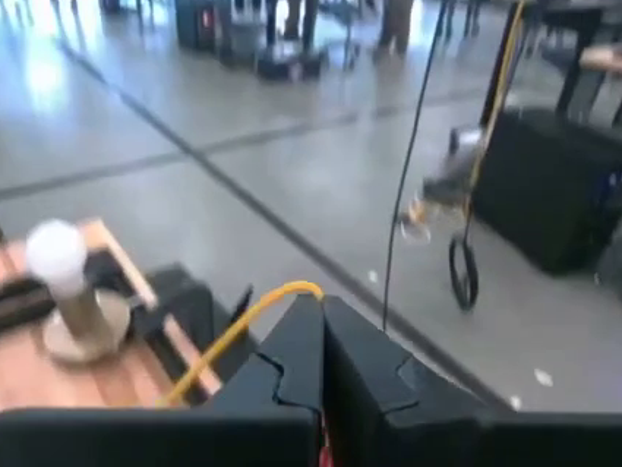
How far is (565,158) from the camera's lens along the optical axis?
6.607 ft

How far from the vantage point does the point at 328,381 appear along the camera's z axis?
0.09 m

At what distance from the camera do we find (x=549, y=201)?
211.7 cm

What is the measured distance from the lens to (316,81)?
173.75 inches

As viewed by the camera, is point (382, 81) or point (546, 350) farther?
point (382, 81)

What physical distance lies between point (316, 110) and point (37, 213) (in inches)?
88.52

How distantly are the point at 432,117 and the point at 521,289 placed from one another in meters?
2.10

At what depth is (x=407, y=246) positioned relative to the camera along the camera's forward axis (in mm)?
2279

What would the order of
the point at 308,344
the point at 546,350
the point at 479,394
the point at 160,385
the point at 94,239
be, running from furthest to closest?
the point at 546,350 → the point at 479,394 → the point at 94,239 → the point at 160,385 → the point at 308,344

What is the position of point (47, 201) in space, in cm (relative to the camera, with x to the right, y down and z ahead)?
(-135.6, -16.6, 234.4)

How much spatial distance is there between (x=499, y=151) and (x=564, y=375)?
108.4cm

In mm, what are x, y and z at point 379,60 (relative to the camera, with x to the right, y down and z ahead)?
(725, -1846, 5114)

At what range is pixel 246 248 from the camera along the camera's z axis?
215.0 cm

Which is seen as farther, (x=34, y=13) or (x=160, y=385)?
(x=34, y=13)

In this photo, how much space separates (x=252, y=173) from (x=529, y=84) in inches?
94.06

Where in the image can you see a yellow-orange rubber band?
[252,314]

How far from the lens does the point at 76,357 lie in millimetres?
487

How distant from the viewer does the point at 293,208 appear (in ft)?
8.15
